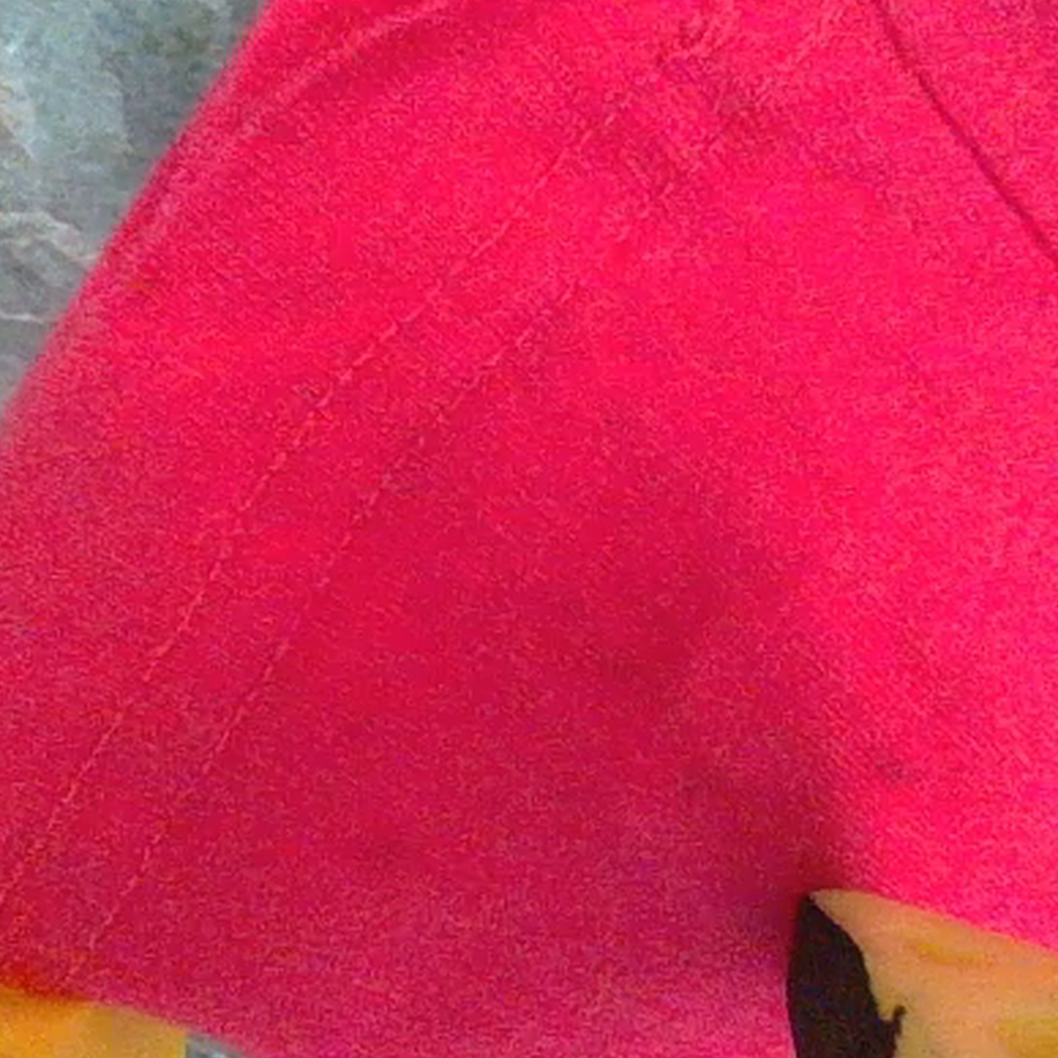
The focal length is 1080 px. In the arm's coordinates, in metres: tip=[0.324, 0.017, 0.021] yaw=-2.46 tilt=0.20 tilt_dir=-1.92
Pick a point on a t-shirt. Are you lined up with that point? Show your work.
T-shirt: pixel (647, 497)
Going straight down, the gripper lands at: (474, 914)
Offset right in the image ≈ 0.015 m
Offset up in the image ≈ 0.038 m
Image right, in the arm's axes = (cos(yaw), sin(yaw)) = (cos(-2.46), sin(-2.46)) = (-0.777, -0.630)
Image up, in the arm's axes = (-sin(yaw), cos(yaw)) = (0.630, -0.777)
Move = offset right × image right + offset up × image up = 0.015 × (-0.777, -0.630) + 0.038 × (0.630, -0.777) = (0.012, -0.039) m
New position = tip + move = (0.324, 0.017) + (0.012, -0.039) = (0.336, -0.022) m
Length of the move = √(0.012² + (-0.039)²) = 0.041 m
Lined up (within 0.02 m)? 0.041 ≥ 0.02, so no
